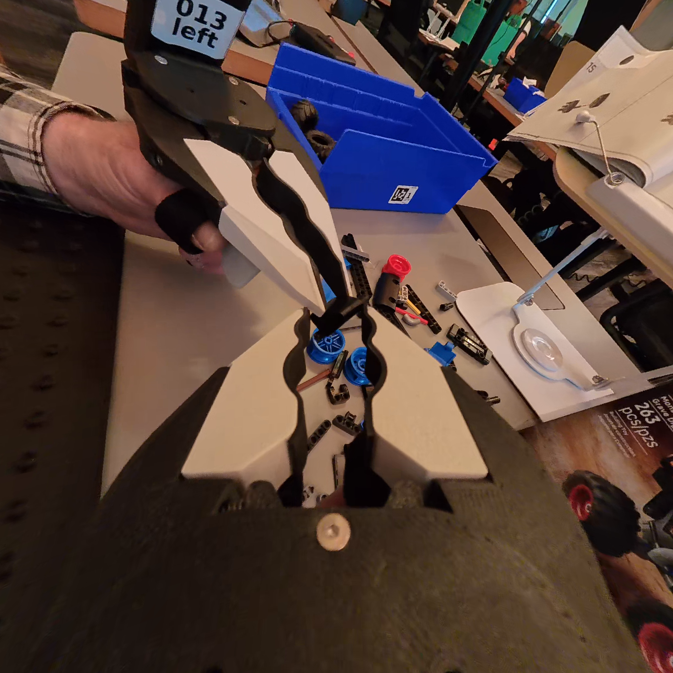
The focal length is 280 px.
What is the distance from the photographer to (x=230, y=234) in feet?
0.437

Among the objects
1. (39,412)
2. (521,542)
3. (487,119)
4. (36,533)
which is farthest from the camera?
(487,119)

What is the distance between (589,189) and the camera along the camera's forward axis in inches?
10.44

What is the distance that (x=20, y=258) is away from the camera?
19.4cm

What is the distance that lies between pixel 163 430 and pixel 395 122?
0.636 meters

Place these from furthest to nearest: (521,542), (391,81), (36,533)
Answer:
(391,81) > (36,533) > (521,542)

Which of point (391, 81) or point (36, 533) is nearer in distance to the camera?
point (36, 533)

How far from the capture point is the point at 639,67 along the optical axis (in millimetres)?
277

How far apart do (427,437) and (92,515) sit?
0.177m

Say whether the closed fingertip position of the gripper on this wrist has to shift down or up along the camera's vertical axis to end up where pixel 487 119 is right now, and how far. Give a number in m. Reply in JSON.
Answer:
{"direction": "up", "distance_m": 1.566}

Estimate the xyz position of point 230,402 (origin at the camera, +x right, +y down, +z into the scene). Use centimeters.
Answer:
(-3.0, 1.9, 8.0)

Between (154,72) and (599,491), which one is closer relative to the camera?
(154,72)

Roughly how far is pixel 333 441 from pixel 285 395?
15.6cm

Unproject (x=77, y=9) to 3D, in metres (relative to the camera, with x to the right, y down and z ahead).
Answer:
(-0.375, -0.473, 0.409)

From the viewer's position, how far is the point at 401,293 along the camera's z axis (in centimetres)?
33.7

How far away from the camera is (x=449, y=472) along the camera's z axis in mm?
63

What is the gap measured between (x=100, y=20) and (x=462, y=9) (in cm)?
295.6

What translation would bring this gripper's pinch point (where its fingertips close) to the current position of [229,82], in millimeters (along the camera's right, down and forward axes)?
(-64, -136, 15)

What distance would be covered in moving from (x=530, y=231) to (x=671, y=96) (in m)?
1.969

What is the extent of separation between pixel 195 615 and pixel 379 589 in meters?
0.027

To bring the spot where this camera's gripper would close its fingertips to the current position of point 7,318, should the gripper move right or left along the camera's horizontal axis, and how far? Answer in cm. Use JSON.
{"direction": "left", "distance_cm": 20.2}

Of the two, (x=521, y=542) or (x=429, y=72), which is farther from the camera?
(x=429, y=72)

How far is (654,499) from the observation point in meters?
0.184

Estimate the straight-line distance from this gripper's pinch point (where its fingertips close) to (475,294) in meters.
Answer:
0.315

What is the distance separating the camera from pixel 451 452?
0.220ft

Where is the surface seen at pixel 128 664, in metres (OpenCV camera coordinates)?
(-0.027, 0.042, 0.036)

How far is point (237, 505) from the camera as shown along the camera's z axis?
0.206 ft
